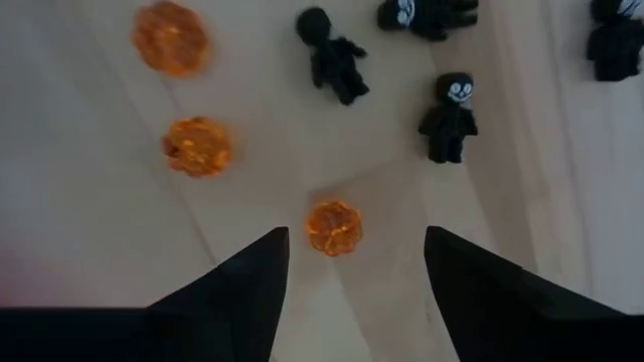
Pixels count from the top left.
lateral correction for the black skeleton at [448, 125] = right
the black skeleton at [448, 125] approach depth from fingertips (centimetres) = 3.1
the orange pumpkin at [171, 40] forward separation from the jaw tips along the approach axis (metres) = 0.023
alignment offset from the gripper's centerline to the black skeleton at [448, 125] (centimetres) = right by 3.7, up by 3.2
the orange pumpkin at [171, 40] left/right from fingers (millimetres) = left by 62
